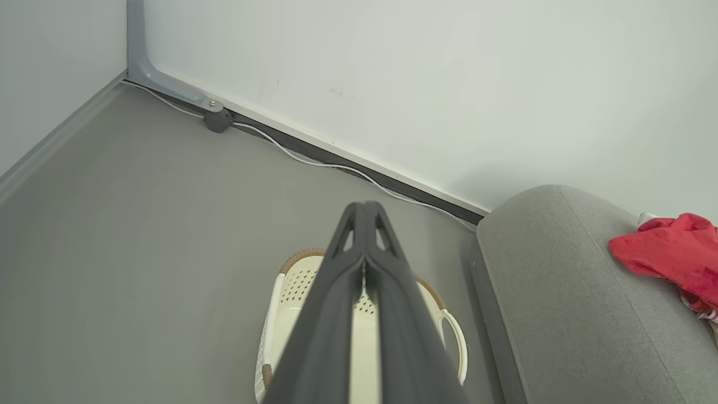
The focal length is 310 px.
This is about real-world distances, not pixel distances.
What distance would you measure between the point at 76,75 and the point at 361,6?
1.485 feet

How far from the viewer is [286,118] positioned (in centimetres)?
67.8

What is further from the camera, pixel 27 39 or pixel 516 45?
pixel 516 45

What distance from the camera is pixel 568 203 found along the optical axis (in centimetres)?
57.1

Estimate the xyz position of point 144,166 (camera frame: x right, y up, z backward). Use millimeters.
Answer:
(-376, 62, -526)

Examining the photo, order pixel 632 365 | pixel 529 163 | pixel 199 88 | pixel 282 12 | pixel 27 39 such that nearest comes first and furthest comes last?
1. pixel 27 39
2. pixel 632 365
3. pixel 282 12
4. pixel 199 88
5. pixel 529 163

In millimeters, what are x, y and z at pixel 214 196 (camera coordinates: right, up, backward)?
(-265, 10, -559)

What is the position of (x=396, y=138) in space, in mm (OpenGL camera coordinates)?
(84, 147, -712)

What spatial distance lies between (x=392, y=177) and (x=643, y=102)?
544 mm

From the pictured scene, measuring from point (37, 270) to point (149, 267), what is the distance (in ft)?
0.420

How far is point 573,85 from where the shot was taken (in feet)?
1.978

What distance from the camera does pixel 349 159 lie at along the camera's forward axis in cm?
74.7

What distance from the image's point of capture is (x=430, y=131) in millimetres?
697

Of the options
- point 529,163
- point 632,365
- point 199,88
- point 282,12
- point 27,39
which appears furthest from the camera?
point 529,163

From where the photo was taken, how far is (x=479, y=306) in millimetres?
704

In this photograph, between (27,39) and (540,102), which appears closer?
(27,39)

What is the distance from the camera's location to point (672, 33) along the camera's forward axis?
1.688 feet

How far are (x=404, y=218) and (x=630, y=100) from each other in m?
0.527

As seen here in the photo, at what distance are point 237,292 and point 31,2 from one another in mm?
437

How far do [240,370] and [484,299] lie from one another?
477 mm

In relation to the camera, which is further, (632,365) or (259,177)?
(259,177)

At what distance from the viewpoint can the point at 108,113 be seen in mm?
552

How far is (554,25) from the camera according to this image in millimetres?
523
